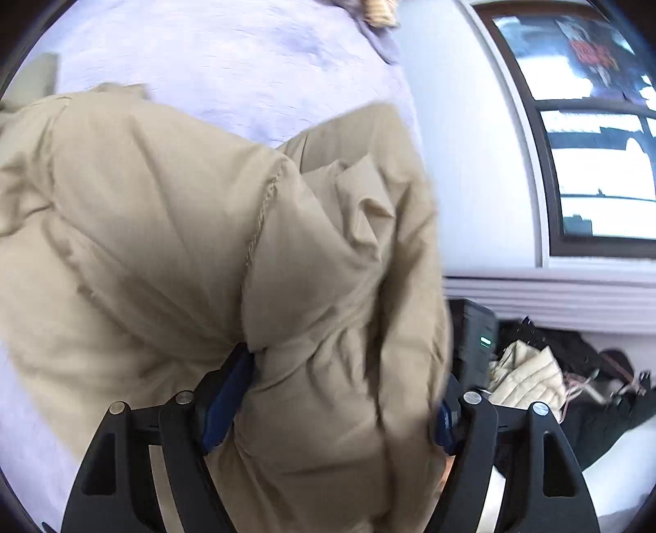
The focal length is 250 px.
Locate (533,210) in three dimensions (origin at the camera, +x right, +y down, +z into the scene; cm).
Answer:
(80.0, -26.8, 72.7)

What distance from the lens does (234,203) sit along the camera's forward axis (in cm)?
9.9

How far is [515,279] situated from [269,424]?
1.16 meters

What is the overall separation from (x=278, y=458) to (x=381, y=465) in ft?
0.14

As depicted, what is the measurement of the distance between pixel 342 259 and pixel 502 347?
0.99 meters

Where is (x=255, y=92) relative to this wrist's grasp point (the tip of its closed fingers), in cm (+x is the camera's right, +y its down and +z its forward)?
(-9.4, -27.3, 11.7)

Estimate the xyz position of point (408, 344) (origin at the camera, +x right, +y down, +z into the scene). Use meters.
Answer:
(0.028, 0.023, 0.084)

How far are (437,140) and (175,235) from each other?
1.10 metres

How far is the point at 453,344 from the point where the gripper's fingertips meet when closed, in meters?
0.09

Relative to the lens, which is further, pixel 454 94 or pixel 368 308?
pixel 454 94

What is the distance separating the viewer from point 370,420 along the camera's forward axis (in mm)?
79

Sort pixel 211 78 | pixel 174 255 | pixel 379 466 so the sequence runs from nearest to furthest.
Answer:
pixel 379 466 < pixel 174 255 < pixel 211 78

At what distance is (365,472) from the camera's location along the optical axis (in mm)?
73

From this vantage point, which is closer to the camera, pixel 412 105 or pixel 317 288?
pixel 317 288

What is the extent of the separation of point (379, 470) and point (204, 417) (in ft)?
0.21

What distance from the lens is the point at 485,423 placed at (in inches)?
2.24

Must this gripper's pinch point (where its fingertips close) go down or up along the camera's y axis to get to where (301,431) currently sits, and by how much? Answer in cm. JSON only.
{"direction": "down", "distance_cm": 2.3}

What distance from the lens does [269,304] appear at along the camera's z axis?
9.3 cm

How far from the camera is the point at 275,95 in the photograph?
0.881ft

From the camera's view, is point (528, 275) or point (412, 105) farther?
point (528, 275)

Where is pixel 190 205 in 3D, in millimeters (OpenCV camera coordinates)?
(-65, -34, 101)

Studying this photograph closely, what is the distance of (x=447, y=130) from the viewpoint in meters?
0.83

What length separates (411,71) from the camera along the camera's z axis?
0.78 meters

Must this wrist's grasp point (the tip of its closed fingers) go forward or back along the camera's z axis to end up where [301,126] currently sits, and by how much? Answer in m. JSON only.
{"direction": "forward", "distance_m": 0.172}

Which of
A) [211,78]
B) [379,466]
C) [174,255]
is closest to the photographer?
[379,466]

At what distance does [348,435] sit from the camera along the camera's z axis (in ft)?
0.26

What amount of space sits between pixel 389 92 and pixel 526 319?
3.121ft
